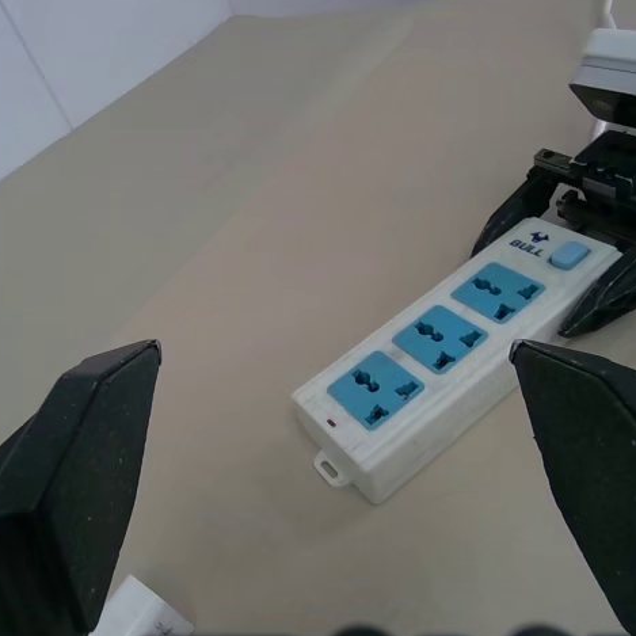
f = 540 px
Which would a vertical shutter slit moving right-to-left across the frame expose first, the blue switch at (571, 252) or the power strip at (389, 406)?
the blue switch
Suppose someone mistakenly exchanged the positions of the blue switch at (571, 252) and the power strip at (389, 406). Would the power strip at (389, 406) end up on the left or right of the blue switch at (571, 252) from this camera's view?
right
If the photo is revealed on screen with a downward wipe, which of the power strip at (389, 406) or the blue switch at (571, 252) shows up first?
the blue switch
